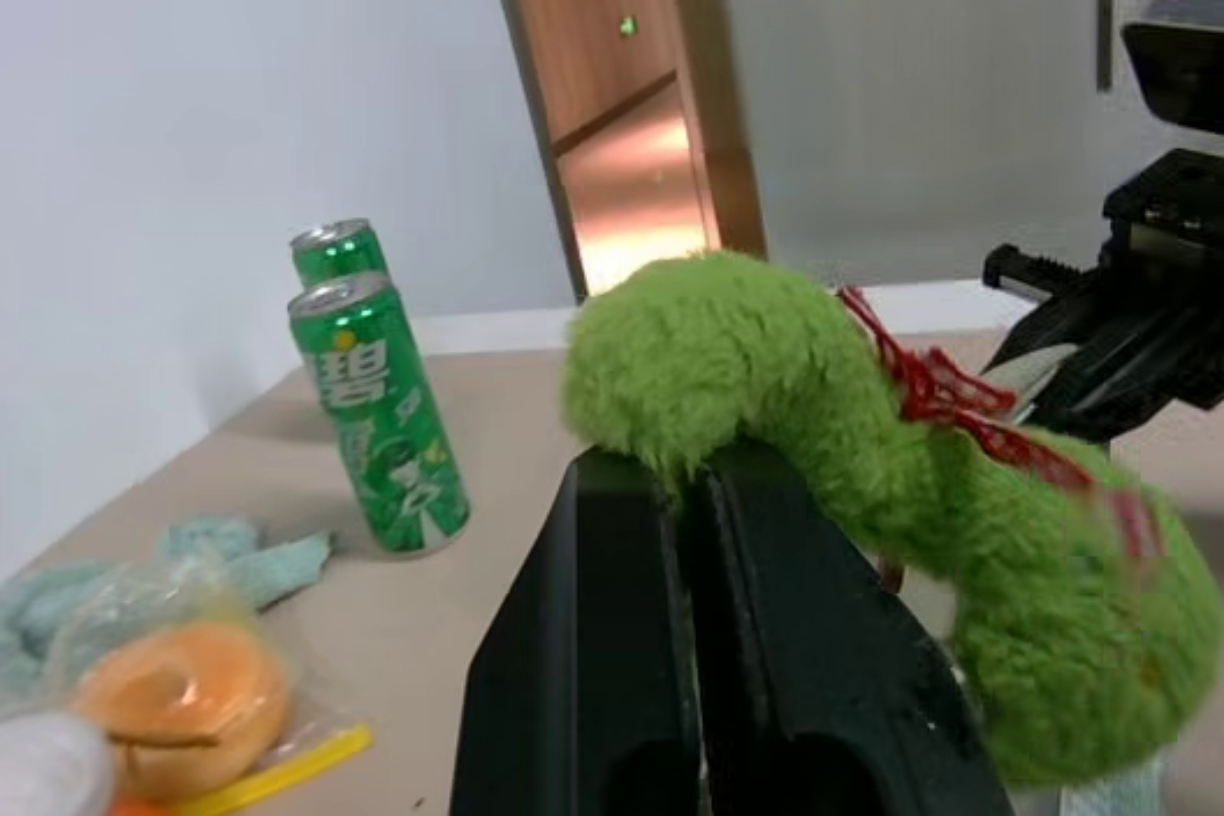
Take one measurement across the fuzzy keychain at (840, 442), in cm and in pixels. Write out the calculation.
Actual size ≈ 7.8 cm
Endpoints: (630, 274), (1189, 723)
Size in the image = sqrt((1189 - 630)^2 + (723 - 274)^2) = 717 px
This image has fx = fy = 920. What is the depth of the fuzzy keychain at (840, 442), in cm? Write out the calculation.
Distance = focal length * actual size / size in the image = 920 * 7.8 / 717 = 10.0 cm
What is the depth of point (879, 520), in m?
0.11
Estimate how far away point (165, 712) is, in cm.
34.5
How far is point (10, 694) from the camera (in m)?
0.38
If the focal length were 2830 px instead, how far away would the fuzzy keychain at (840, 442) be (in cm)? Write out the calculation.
Distance = focal length * actual size / size in the image = 2830 * 7.8 / 717 = 30.8 cm
